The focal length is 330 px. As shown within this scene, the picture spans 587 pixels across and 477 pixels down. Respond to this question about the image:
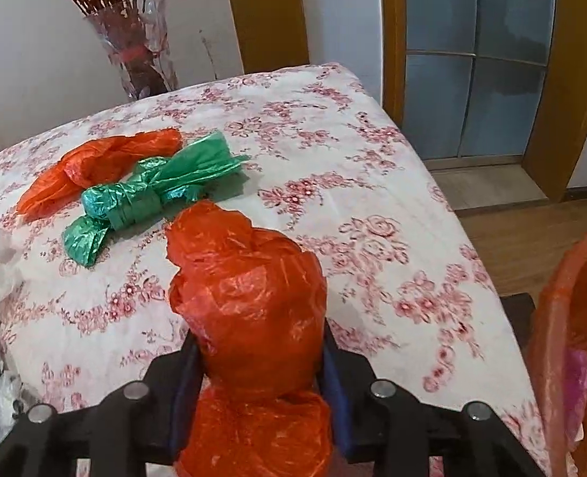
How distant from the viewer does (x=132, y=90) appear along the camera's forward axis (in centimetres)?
44.2

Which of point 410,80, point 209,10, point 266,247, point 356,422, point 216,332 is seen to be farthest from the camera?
point 410,80

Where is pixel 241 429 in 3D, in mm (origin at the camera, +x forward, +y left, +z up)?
(82, 14, -54)

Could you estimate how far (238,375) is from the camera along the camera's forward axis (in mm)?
91

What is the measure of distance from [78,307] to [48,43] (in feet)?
2.743

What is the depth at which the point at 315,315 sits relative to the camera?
0.103 metres

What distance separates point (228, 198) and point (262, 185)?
0.024 meters

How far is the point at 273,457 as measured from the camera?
0.247 feet

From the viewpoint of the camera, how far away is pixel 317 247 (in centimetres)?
17.6

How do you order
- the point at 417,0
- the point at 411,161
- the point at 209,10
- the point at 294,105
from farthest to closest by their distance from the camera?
the point at 417,0 → the point at 209,10 → the point at 294,105 → the point at 411,161

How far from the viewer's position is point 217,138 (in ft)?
0.718

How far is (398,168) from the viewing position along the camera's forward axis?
219 millimetres

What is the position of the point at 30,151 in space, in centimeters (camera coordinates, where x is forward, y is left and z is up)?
(32.8, 34.7, 12.2)

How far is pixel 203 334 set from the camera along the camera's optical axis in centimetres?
9.6

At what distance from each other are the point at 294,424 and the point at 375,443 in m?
0.027

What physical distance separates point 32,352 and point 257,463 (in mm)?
152

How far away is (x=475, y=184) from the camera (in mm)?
1336

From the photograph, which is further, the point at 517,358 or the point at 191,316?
the point at 517,358

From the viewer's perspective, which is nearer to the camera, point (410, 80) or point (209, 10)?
point (209, 10)

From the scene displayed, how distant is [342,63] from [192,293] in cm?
82.0

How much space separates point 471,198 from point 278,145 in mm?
1298

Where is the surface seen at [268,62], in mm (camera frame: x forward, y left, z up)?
(721, 53, 427)

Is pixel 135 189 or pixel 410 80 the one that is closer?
pixel 135 189
